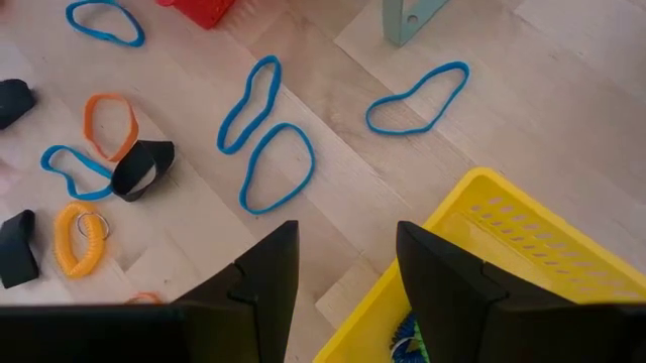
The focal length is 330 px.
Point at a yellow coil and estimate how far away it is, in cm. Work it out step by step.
Location: (75, 267)
Endpoints: (79, 202), (79, 276)
Size in the image = 276 - 202 = 74 px
Real size ≈ 5.7 cm
Distance = focal length · real size / size in the image = 330 · 5.7 / 74 = 25.4 cm
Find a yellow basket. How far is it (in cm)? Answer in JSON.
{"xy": [488, 217], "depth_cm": 18.8}
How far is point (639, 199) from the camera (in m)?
0.191
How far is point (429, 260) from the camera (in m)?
0.082
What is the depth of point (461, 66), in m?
0.217
